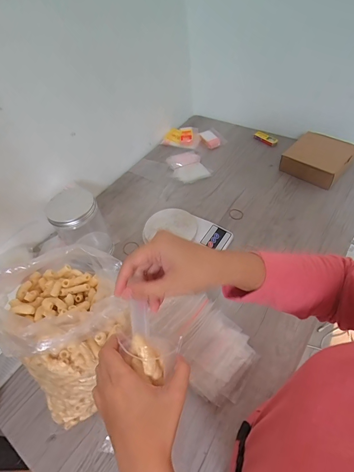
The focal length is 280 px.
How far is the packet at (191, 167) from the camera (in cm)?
91.5
